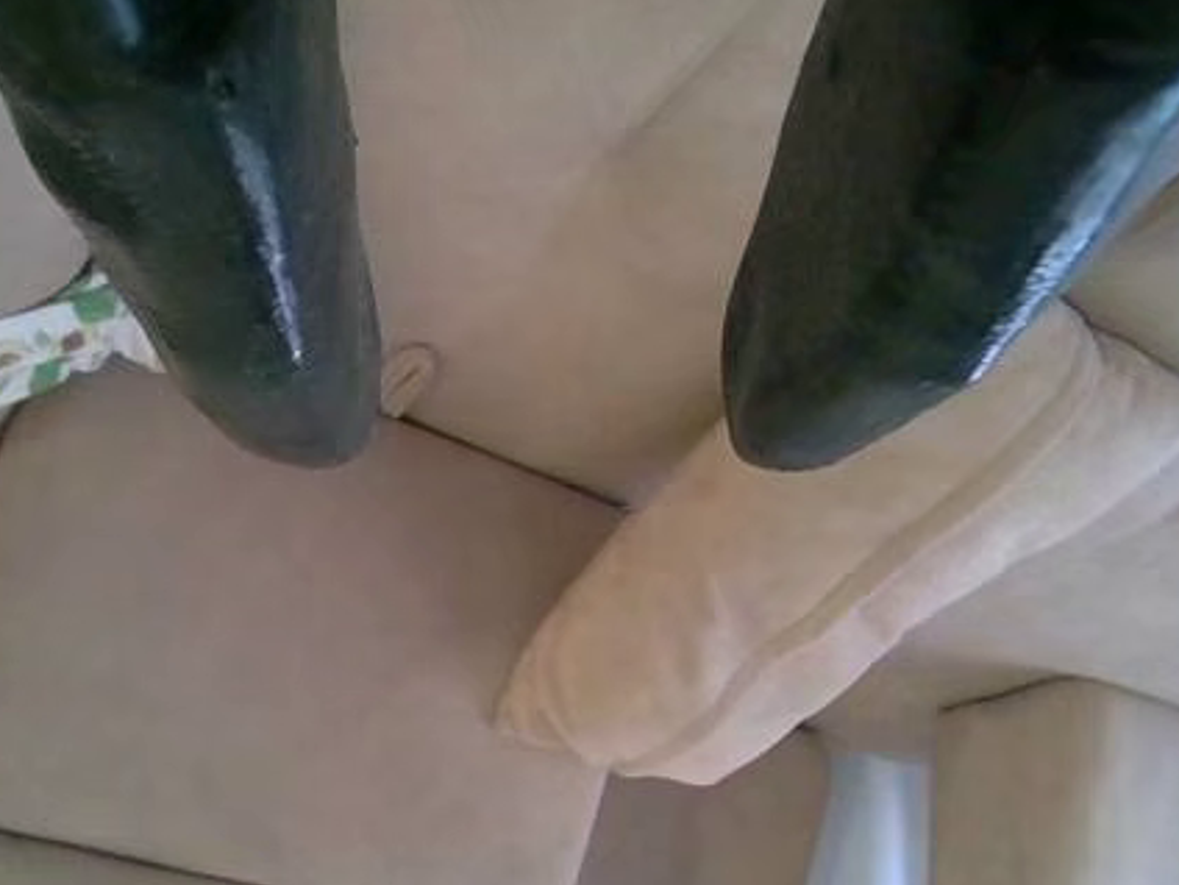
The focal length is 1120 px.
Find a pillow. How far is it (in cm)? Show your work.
Location: (754, 591)
Edges: (527, 740), (1101, 336)
Span in pixels = √((1101 − 527)² + (740 − 336)²) = 702 px
True span ≈ 52.9 cm
Depth = focal length × true span ÷ span in pixels = 1120 × 52.9 ÷ 702 = 84.4 cm
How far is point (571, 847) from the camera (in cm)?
102.3
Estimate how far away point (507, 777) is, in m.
0.988
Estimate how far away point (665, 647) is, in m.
0.874
